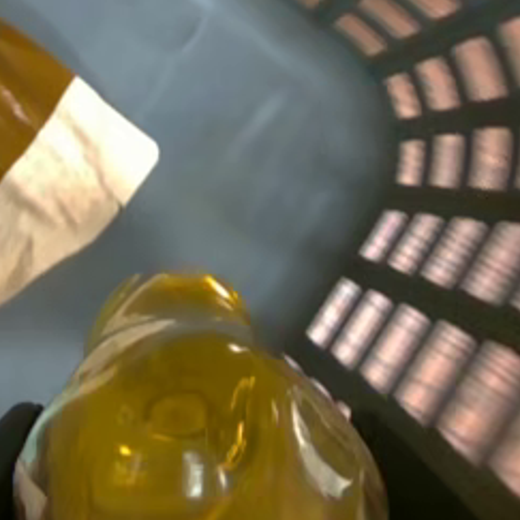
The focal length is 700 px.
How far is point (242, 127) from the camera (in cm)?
27.8
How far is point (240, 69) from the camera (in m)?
0.28
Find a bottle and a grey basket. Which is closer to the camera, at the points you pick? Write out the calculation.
Bottle: at (197, 478), depth: about 7.4 cm
Grey basket: at (469, 33), depth: about 20.7 cm
Comparison: 7.4 < 20.7
Answer: bottle
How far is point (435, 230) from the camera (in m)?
0.23
